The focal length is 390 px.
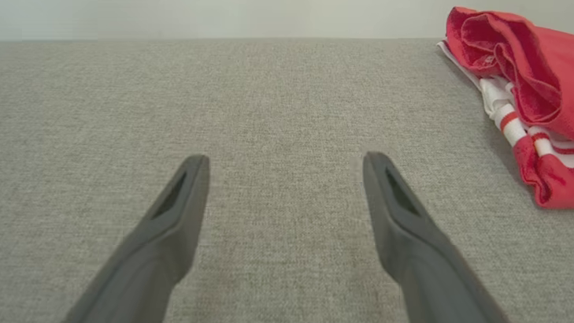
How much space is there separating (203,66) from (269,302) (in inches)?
7.60

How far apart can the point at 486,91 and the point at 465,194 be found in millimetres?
91

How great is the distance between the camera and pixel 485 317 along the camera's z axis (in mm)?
65

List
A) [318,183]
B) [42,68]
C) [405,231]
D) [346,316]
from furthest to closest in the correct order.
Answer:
[42,68]
[318,183]
[346,316]
[405,231]

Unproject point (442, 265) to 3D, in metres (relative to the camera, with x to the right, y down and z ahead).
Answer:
(0.031, 0.020, 0.075)

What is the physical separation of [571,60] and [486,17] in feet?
0.194

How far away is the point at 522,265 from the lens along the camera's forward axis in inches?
5.53

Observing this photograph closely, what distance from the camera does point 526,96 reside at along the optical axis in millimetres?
187

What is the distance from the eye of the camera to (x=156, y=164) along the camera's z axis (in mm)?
182

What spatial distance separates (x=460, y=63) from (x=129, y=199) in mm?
227

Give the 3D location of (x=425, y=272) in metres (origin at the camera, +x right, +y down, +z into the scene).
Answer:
(0.027, 0.022, 0.076)

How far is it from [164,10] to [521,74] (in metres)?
0.451

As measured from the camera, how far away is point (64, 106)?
225 millimetres

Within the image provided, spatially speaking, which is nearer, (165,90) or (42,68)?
(165,90)

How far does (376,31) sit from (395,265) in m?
0.486

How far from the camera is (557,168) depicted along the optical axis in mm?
160

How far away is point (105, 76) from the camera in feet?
0.862

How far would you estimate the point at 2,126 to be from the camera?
0.208m

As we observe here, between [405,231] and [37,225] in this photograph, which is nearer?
[405,231]

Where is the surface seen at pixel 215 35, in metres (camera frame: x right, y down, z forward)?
(-0.097, -0.172, 0.525)

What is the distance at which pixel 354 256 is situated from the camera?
143 millimetres

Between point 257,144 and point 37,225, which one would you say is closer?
point 37,225

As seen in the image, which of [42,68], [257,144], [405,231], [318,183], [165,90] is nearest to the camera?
[405,231]
